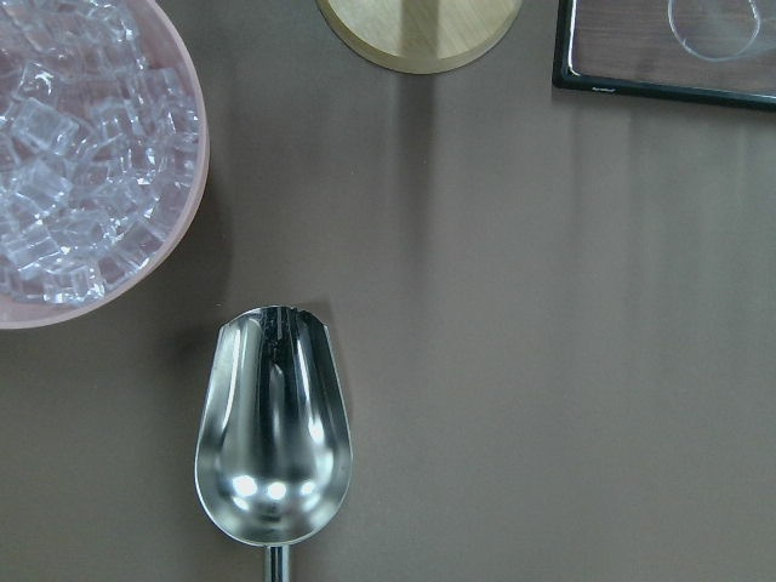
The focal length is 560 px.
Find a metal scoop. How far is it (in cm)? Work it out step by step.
Position in the image: (273, 461)
Endpoints: (197, 444), (349, 444)
Size in pixels = 349 - 197 = 152 px
Physical size: about 9.5 cm
Depth = focal length * physical size / size in pixels = 560 * 9.5 / 152 = 35.0 cm
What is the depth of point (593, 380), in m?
0.398
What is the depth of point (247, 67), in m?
0.379
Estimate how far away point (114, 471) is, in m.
0.380
